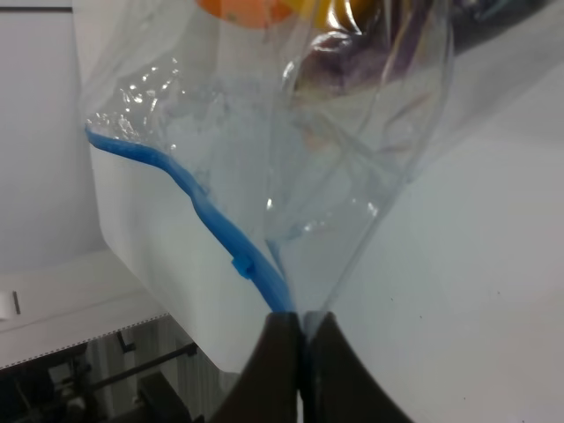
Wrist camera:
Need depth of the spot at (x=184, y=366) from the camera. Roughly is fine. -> 2.53 m
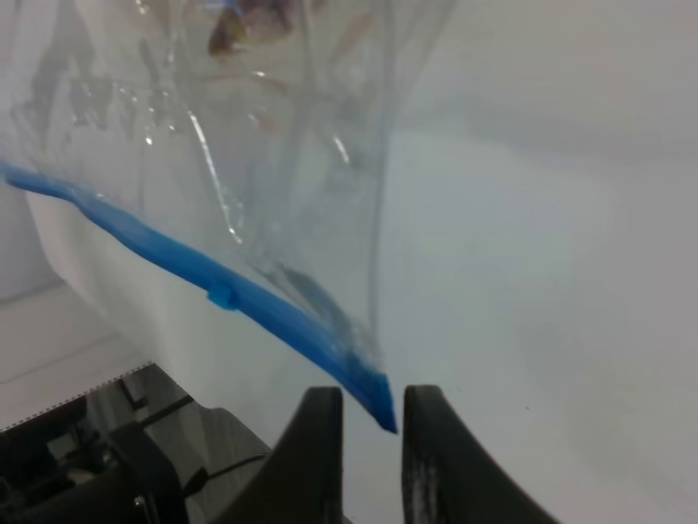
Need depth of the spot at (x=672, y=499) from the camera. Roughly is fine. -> 0.20 m
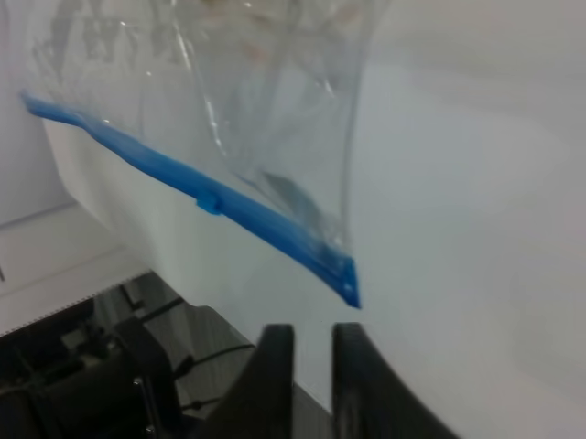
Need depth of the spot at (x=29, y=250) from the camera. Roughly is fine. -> 1.27 m
